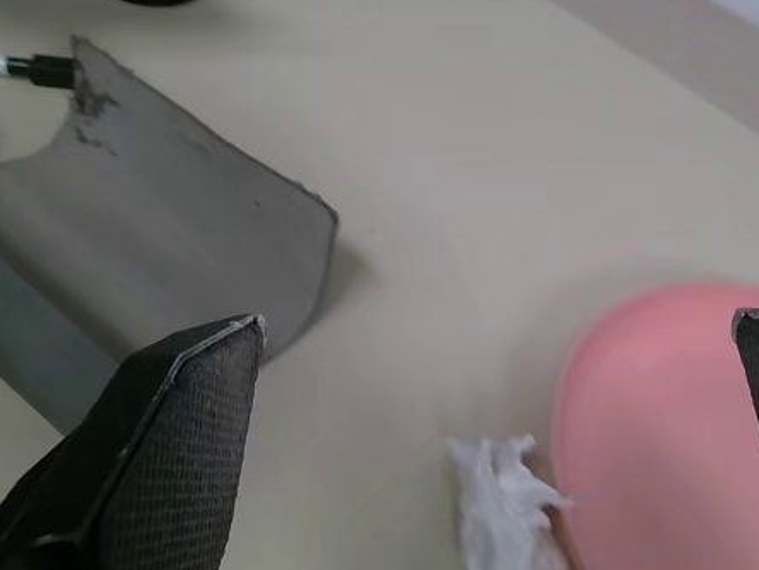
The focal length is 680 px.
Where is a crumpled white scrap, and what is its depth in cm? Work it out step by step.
Position in the image: (510, 529)
Endpoints: (460, 544), (549, 533)
Apparent size = sqrt((549 - 460)**2 + (544 - 533)**2) = 90 px
True size ~ 2.8 cm
Distance = focal length * true size / apparent size = 680 * 2.8 / 90 = 21.2 cm
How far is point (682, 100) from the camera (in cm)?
45.3
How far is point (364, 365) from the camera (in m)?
0.250
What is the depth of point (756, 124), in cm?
45.0
